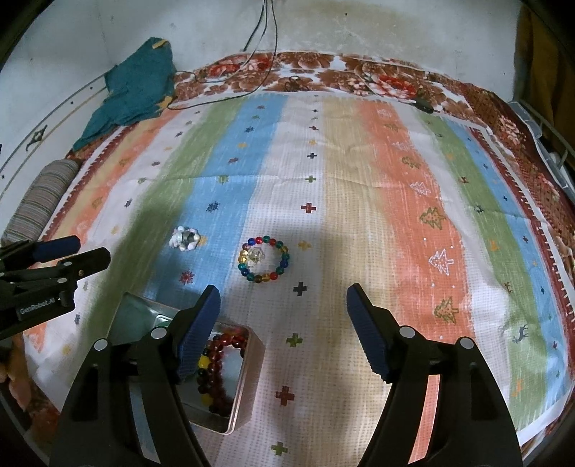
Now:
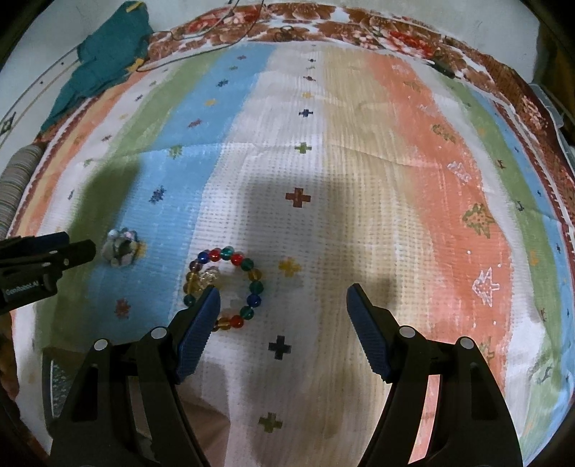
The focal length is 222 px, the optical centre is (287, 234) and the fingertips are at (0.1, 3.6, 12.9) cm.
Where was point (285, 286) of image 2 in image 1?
[302, 255]
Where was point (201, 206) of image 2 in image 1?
[247, 213]
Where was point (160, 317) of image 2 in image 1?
[219, 280]
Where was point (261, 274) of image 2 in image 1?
[288, 249]
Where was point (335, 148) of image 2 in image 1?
[330, 179]
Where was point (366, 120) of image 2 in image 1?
[353, 159]
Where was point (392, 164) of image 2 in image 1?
[367, 187]
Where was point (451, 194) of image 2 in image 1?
[410, 203]
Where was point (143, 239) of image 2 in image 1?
[203, 234]
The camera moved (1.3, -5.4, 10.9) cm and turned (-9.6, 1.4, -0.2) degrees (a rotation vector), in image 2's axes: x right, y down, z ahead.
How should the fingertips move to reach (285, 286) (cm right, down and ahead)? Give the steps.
In image 1: (302, 255)
Lens distortion: small
With the camera's turn undone = (302, 255) rotated by (9.6, -1.4, 0.2) degrees = (297, 218)
Shift in y = 218 - 286 = -68 px
Pixels from centre = 218 - 234 = -16 px
Depth = (focal length * move down - pixels from centre * move ahead) / shift = (222 * (-5.4) - (-16) * 10.9) / (-68) = (-1198.8 - (-174.4)) / (-68) = -1024.4 / (-68) = 15.1 cm
Right of the camera = (x - centre x) * depth / focal length = (285 - 287) * 15.1 / 222 = -0.1 cm
Down from the camera = (y - centre y) * depth / focal length = (286 - 234) * 15.1 / 222 = 3.5 cm
Offset = (right, down, depth) - fingertips = (-0.1, 3.5, 15.1) - (0.1, 3.6, 12.9) = (-0.2, -0.1, 2.2) cm
Would the fingertips close on that exact spot? no
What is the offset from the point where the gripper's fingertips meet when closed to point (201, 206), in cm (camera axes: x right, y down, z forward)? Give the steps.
In image 1: (247, 213)
Lens distortion: too large to triangulate
Depth ≈ 18.1 cm
Right of the camera ≈ -7.4 cm
Down from the camera ≈ -2.5 cm
Offset = (right, down, depth) - fingertips = (-7.4, -2.5, 18.1) - (0.1, 3.6, 12.9) = (-7.5, -6.1, 5.2) cm
Would the fingertips close on that exact spot? no
